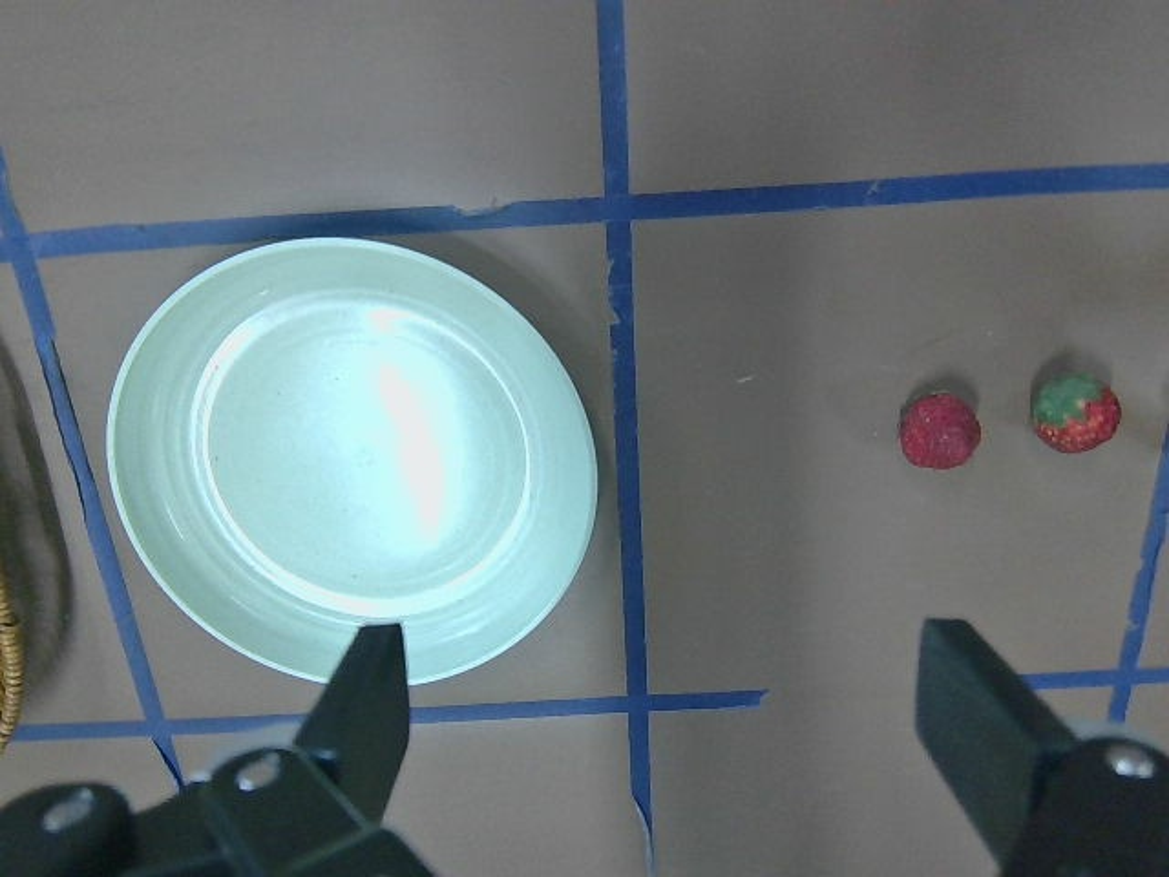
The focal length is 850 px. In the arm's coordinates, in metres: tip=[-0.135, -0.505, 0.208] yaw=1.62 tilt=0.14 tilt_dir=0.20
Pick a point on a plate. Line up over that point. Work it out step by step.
Plate: pixel (351, 443)
Spot straight below the gripper: (626, 361)
Offset right in the picture: about -0.117 m
Offset up in the picture: about -0.032 m
Picture right, in the arm's axes = (cos(yaw), sin(yaw)) = (cos(1.62), sin(1.62)) = (-0.049, 0.999)
Picture up, in the arm's axes = (-sin(yaw), cos(yaw)) = (-0.999, -0.049)
Move = offset right * picture right + offset up * picture up = -0.117 * (-0.049, 0.999) + (-0.032) * (-0.999, -0.049) = (0.038, -0.115) m
Goal = tip + move = (-0.135, -0.505) + (0.038, -0.115) = (-0.097, -0.620) m
Length of the move = sqrt(0.038^2 + (-0.115)^2) = 0.121 m
Lined up before the move (within 0.02 m)? 0.121 >= 0.02, so no
